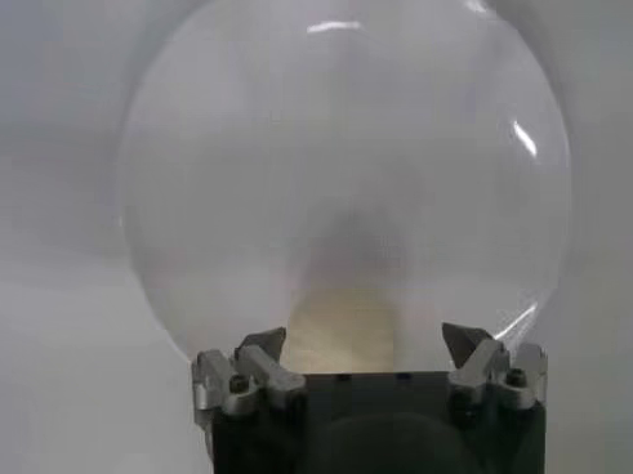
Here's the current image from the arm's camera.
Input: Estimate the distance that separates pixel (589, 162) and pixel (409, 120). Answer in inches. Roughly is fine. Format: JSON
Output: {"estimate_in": 6}
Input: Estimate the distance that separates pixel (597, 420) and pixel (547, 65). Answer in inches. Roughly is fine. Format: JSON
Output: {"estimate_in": 12}
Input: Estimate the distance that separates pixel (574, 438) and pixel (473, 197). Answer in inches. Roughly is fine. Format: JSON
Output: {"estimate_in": 9}
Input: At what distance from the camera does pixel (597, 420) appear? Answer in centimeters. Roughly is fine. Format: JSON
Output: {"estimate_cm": 35}
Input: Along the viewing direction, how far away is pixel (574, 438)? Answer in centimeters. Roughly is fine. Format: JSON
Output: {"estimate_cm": 35}
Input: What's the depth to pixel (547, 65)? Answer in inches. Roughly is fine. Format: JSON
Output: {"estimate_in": 12}
